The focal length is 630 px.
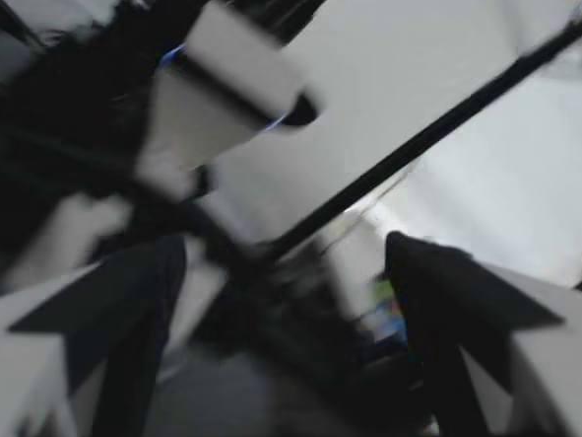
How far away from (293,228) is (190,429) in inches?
15.54

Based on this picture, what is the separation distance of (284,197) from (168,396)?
419 mm

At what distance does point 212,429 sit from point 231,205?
40.4 cm

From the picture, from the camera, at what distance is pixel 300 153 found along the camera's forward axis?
849 mm

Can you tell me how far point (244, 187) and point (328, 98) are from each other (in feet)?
0.542

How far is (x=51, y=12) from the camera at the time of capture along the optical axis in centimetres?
81.5

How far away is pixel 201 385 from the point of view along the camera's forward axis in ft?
1.781

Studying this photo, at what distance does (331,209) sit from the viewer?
82.7 cm

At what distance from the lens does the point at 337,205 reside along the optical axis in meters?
0.827

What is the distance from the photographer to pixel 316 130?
2.758 feet

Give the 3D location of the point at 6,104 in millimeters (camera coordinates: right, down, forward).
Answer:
(-241, -97, 535)

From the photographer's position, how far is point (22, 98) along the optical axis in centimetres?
53.9

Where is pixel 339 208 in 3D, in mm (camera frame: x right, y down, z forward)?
(63, -13, 826)

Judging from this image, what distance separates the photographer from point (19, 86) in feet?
1.782

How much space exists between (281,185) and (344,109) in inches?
5.24

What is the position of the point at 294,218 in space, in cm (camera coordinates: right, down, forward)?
(0.5, 0.0, 87.4)

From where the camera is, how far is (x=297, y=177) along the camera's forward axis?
85.9 cm
